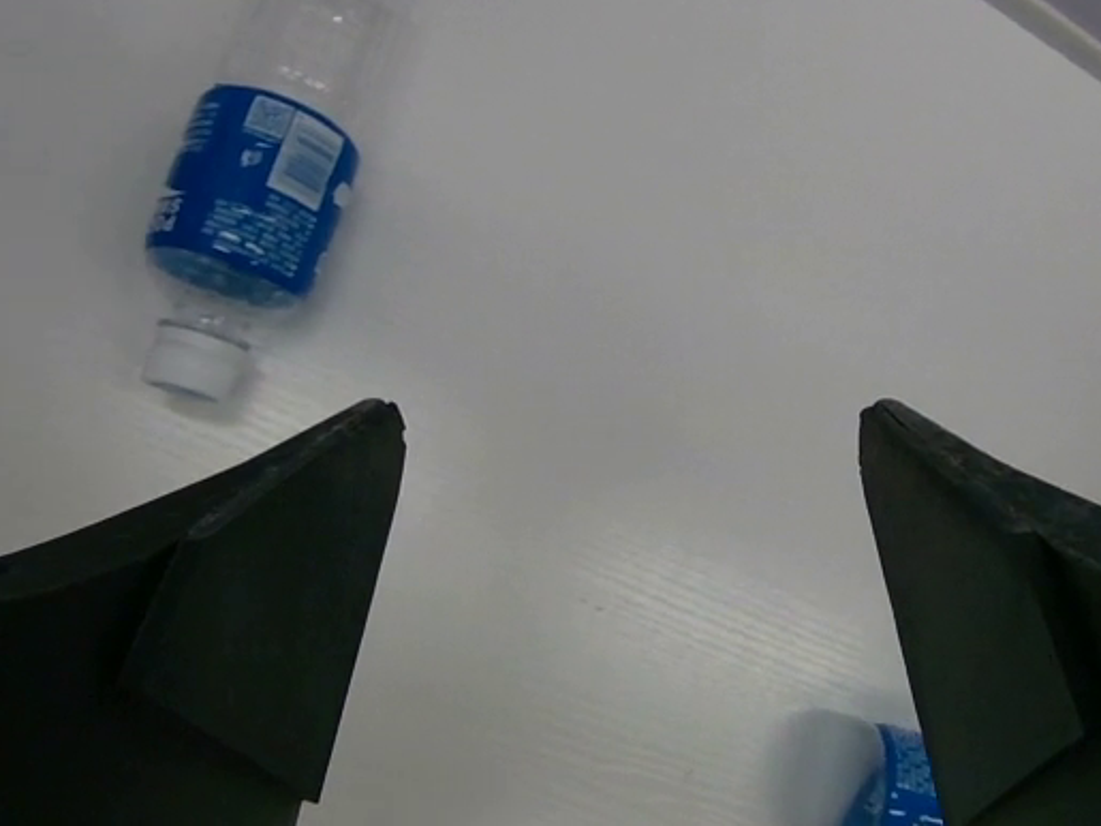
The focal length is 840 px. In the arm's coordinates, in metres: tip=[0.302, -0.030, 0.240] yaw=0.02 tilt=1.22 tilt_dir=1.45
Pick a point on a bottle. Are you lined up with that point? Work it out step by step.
Bottle: at (264, 161)
Going straight down, the gripper lands at: (461, 519)
Offset right in the image ≈ -0.088 m
Offset up in the image ≈ 0.121 m
Image right, in the arm's axes = (cos(yaw), sin(yaw)) = (cos(0.02), sin(0.02)) = (1.000, 0.020)
Image up, in the arm's axes = (-sin(yaw), cos(yaw)) = (-0.020, 1.000)
Move = offset right * image right + offset up * image up = -0.088 * (1.000, 0.020) + 0.121 * (-0.020, 1.000) = (-0.090, 0.119) m
New position = tip + move = (0.302, -0.030) + (-0.090, 0.119) = (0.212, 0.089) m
Distance to move = sqrt((-0.090)^2 + 0.119^2) = 0.149 m
Lined up (within 0.02 m)? 0.149 >= 0.02, so no
